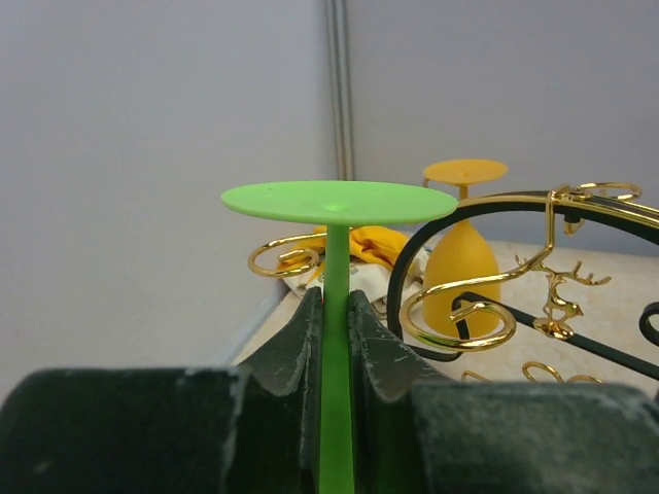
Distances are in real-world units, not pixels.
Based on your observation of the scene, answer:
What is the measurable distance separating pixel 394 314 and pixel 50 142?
1.047ft

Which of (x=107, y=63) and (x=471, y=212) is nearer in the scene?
(x=471, y=212)

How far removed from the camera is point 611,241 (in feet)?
2.35

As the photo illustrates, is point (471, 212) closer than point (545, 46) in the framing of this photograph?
Yes

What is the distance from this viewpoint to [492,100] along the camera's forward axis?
71.1 centimetres

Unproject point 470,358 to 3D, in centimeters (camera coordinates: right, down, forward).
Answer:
(17.0, 14.0, 50.5)

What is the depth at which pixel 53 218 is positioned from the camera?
0.33 meters

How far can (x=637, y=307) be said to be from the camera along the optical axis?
56.7 centimetres

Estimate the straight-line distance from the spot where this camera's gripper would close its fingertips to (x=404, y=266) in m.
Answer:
0.18

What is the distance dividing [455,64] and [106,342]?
68.2 centimetres

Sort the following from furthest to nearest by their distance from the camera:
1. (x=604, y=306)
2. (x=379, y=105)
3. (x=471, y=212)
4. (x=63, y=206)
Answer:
(x=379, y=105)
(x=604, y=306)
(x=63, y=206)
(x=471, y=212)

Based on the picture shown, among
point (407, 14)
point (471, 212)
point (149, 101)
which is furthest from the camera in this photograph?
point (407, 14)

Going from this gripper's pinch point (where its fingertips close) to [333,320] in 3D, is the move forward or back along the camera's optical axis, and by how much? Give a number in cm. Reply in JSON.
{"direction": "back", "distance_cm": 2.4}

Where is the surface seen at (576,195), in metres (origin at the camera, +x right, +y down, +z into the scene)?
(0.129, -0.028, 0.213)

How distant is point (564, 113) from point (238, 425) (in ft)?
2.61

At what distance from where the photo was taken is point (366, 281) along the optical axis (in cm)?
56.0

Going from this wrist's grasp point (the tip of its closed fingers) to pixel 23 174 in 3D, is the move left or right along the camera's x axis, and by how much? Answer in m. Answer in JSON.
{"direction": "left", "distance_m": 0.243}

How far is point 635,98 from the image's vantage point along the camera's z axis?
633mm

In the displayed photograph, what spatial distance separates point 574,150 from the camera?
698 mm

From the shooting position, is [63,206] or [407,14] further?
[407,14]

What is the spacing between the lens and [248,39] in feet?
1.78

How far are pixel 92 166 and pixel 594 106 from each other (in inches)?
28.78

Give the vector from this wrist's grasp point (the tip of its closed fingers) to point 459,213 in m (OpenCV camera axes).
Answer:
(0.082, -0.042, 0.117)

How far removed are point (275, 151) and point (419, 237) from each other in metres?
0.40

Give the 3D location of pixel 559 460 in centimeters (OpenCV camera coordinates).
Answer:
(1.7, 1.6, 3.0)

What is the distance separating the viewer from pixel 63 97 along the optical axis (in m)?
0.33

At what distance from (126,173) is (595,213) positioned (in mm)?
392
